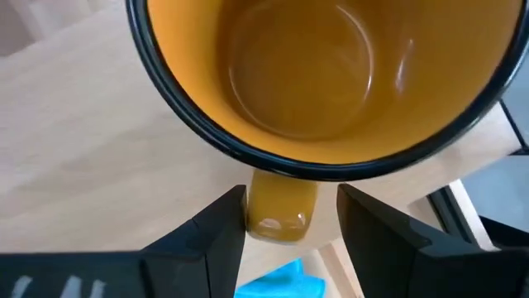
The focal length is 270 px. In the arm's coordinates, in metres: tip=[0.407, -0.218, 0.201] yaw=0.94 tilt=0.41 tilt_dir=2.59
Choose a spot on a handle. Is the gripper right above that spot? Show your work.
Handle: pixel (282, 197)
Spot straight below the gripper: (295, 195)
Offset right in the image: about -0.006 m
Offset up in the image: about 0.001 m
Image right, in the arm's axes = (cos(yaw), sin(yaw)) = (cos(0.94), sin(0.94)) = (0.590, 0.808)
Image up, in the arm's axes = (-sin(yaw), cos(yaw)) = (-0.808, 0.590)
Move = offset right * image right + offset up * image up = -0.006 * (0.590, 0.808) + 0.001 * (-0.808, 0.590) = (-0.004, -0.004) m
Goal = tip + move = (0.407, -0.218) + (-0.004, -0.004) = (0.403, -0.222) m
Length of the move = sqrt((-0.004)^2 + (-0.004)^2) = 0.006 m
Lined up (within 0.02 m)? 0.006 < 0.02, so yes
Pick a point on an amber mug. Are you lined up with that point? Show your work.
Amber mug: pixel (327, 88)
Spot straight below the gripper: (295, 195)
Offset right in the image: about 0.020 m
Offset up in the image: about 0.054 m
Image right, in the arm's axes = (cos(yaw), sin(yaw)) = (cos(0.94), sin(0.94)) = (0.590, 0.808)
Image up, in the arm's axes = (-sin(yaw), cos(yaw)) = (-0.808, 0.590)
Move = offset right * image right + offset up * image up = 0.020 * (0.590, 0.808) + 0.054 * (-0.808, 0.590) = (-0.032, 0.048) m
Goal = tip + move = (0.407, -0.218) + (-0.032, 0.048) = (0.375, -0.170) m
Length of the move = sqrt((-0.032)^2 + 0.048^2) = 0.058 m
Lined up (within 0.02 m)? 0.058 >= 0.02, so no
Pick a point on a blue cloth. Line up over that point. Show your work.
Blue cloth: pixel (285, 284)
Spot straight below the gripper: (295, 195)
Offset right in the image: about 0.001 m
Offset up in the image: about -0.113 m
Image right, in the arm's axes = (cos(yaw), sin(yaw)) = (cos(0.94), sin(0.94)) = (0.590, 0.808)
Image up, in the arm's axes = (-sin(yaw), cos(yaw)) = (-0.808, 0.590)
Move = offset right * image right + offset up * image up = 0.001 * (0.590, 0.808) + (-0.113) * (-0.808, 0.590) = (0.092, -0.066) m
Goal = tip + move = (0.407, -0.218) + (0.092, -0.066) = (0.499, -0.284) m
Length of the move = sqrt(0.092^2 + (-0.066)^2) = 0.113 m
Lined up to begin with (within 0.02 m)? 0.113 >= 0.02, so no
